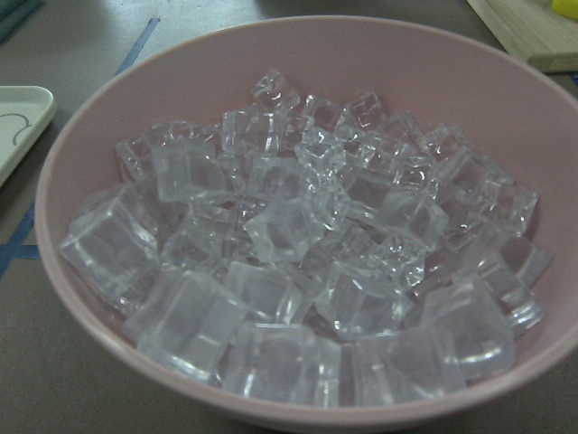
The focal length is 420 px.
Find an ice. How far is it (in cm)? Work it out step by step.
Position in the image: (282, 363)
Opposite edges: (230, 356), (339, 370)
Apparent span = sqrt((339 - 230)^2 + (370 - 356)^2) = 110 px
True span ≈ 3.2 cm
Distance = focal length * true span / apparent span = 420 * 3.2 / 110 = 12.2 cm
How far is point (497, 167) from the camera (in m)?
0.189
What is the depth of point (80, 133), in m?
0.166
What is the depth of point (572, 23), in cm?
38.4
